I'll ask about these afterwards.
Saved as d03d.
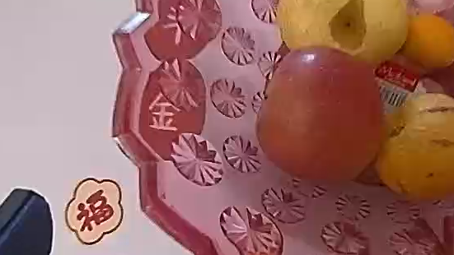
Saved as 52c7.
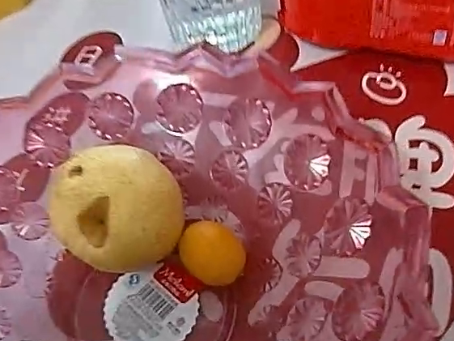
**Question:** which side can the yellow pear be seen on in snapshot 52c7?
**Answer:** left

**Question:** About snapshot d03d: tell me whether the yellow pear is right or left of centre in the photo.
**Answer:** right

